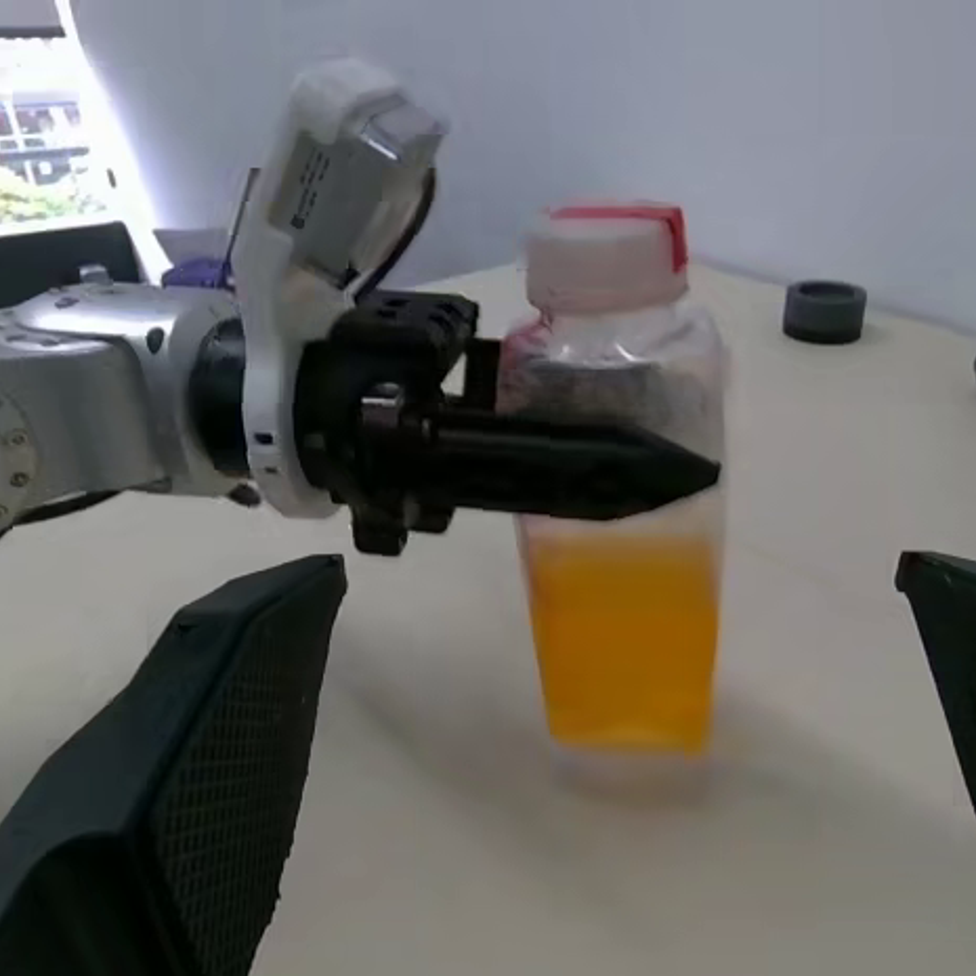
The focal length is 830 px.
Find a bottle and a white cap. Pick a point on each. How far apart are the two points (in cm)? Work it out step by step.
Bottle: at (618, 347), depth ~ 20.9 cm
White cap: at (599, 257), depth ~ 20.0 cm
Offset across the image ~ 2.1 cm
Depth offset = 20.9 - 20.0 = 0.9 cm
Straight-line distance = sqrt(offset across the image**2 + depth offset**2) = sqrt(2.1**2 + 0.9**2) = 2.3 cm
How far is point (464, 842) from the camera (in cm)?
27.4
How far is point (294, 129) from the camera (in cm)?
19.0
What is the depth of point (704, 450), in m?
0.22
